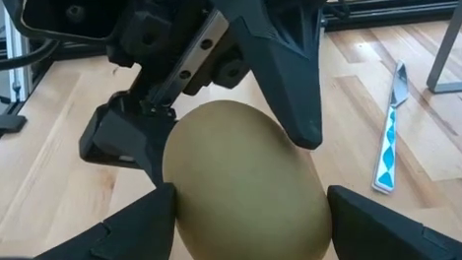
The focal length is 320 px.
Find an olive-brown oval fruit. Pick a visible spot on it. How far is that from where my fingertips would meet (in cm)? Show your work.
Where the fingertips would meet: pixel (259, 196), depth ~ 10.9 cm
Olive-brown oval fruit: pixel (255, 217), depth ~ 8.7 cm
Ahead = object depth - fingertip depth = 8.7 - 10.9 = -2.2 cm
Right of the fingertips ~ -0.3 cm
Down from the fingertips ~ 0.2 cm
Total distance = sqrt(ahead**2 + right**2 + down**2) = sqrt((-2.2)**2 + (-0.3)**2 + 0.2**2) = 2.2 cm
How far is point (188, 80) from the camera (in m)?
0.173
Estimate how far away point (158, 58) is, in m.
0.164
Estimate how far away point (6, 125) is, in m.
0.365
